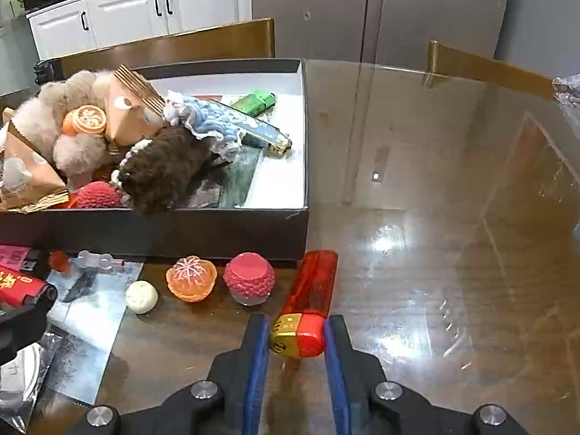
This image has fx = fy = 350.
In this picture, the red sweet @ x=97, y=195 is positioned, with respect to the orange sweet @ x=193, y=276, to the left.
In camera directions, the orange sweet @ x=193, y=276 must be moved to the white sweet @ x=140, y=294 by 3.3 cm left, 1.2 cm down and 0.5 cm forward.
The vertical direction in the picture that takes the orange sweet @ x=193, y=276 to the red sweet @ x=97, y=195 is up.
